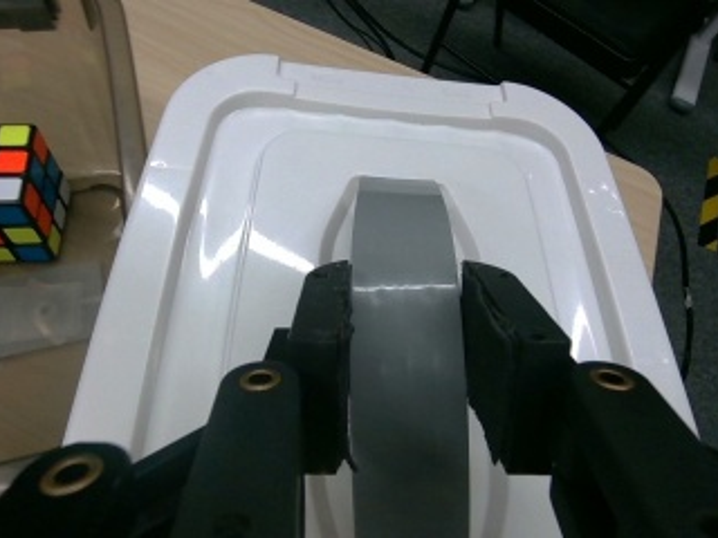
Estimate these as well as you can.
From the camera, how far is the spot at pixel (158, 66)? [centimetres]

38.7cm

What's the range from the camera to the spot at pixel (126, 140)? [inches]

7.6in

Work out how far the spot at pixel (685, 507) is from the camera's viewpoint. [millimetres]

49mm

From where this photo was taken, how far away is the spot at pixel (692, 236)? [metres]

1.250m

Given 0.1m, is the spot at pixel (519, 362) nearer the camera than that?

yep

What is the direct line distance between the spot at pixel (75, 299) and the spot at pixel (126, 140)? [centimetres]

13.7cm

